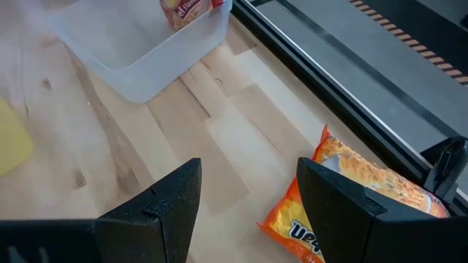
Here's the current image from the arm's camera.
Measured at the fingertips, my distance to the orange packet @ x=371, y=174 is 0.15 metres.
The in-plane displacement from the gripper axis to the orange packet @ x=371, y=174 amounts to 0.11 metres to the right and 0.05 metres down.
